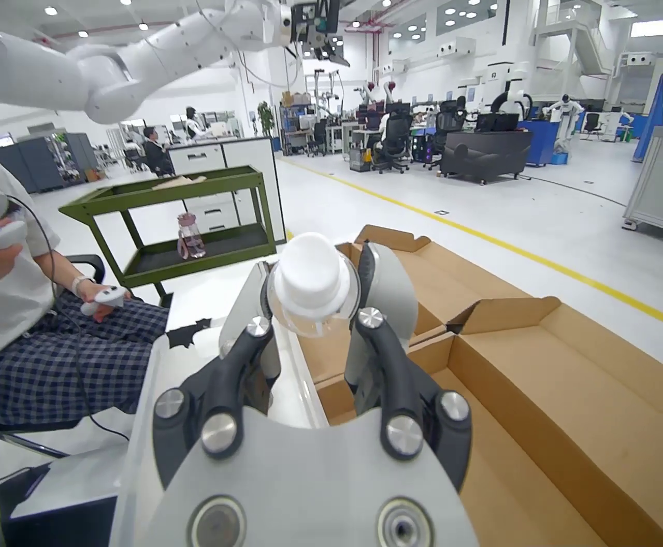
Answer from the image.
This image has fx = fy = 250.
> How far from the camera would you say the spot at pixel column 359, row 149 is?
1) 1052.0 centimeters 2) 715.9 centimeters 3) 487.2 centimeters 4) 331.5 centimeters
3
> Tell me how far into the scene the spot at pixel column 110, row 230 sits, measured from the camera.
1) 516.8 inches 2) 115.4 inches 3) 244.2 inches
2
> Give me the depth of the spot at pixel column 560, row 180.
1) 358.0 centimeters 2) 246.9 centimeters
1
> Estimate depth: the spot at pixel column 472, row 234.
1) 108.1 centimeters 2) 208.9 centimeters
2
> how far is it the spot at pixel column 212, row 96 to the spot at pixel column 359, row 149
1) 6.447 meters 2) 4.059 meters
2
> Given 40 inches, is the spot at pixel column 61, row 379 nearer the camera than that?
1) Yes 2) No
1
